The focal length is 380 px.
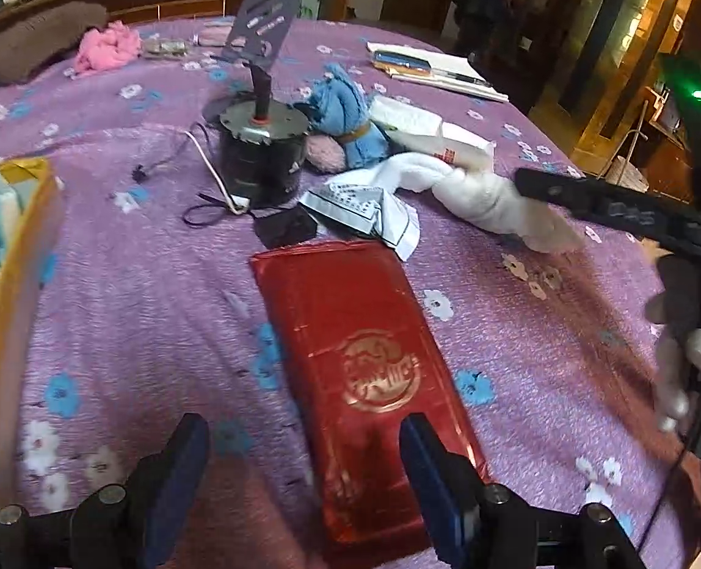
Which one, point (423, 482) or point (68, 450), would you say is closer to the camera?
point (423, 482)

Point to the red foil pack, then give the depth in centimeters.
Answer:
(359, 374), 15.9 centimeters

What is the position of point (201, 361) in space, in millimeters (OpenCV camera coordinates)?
(-68, 35, 161)

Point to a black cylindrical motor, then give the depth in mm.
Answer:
(262,158), 211 mm

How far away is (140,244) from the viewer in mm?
194

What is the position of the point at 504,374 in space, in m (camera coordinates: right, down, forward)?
(0.089, 0.049, 0.199)

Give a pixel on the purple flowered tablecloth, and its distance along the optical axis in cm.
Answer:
(152, 301), 17.4 cm

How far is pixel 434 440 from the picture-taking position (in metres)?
0.097

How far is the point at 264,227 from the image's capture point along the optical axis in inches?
8.71

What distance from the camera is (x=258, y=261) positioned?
0.198 meters

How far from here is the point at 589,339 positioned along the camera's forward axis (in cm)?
23.6

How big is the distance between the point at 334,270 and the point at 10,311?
6.58 inches

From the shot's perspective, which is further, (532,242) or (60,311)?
(532,242)

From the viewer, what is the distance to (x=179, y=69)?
0.366 metres

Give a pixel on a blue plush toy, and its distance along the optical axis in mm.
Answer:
(344, 109), 241 mm

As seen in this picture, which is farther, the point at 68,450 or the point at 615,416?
the point at 615,416

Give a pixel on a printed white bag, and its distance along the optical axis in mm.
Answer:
[372, 210], 221 mm

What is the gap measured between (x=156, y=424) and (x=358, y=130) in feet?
0.731

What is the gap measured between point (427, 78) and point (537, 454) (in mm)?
485

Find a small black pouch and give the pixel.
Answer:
(284, 225)

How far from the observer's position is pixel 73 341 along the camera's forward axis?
0.149 m

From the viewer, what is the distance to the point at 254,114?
207 millimetres

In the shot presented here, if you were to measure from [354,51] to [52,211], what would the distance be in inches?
19.94
